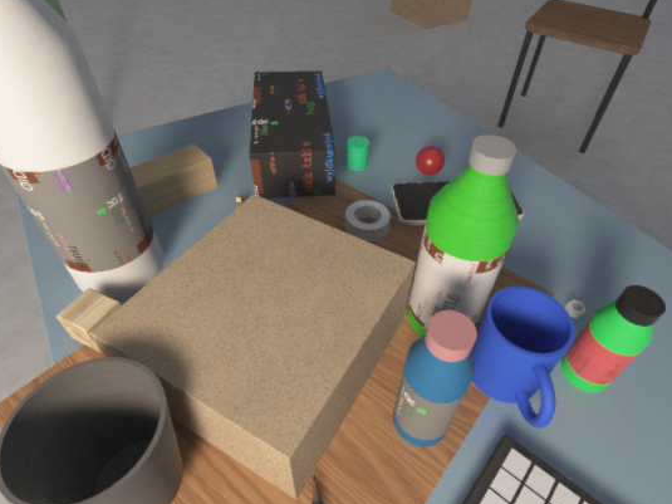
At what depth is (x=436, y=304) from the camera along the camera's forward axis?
1.251 ft

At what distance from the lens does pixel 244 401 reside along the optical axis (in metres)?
0.287

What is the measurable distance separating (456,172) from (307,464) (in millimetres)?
443

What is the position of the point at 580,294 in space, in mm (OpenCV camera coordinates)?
(264, 46, 463)

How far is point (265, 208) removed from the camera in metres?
0.420

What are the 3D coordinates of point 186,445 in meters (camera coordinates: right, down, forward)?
(-0.118, 0.153, 0.352)

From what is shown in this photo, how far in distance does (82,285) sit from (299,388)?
0.280 metres

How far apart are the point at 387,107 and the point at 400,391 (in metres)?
0.539

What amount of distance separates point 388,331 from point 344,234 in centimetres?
9.5

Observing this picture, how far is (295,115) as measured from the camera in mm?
580

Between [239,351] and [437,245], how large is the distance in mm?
168

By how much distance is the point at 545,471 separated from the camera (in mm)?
326

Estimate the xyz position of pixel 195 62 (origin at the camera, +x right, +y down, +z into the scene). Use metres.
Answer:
(-0.781, -1.056, 2.493)

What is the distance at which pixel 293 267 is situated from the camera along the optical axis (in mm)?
369

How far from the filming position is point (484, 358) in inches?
14.21

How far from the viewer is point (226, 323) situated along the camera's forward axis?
32.9cm

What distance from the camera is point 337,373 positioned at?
301 millimetres

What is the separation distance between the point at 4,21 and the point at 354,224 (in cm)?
33.7
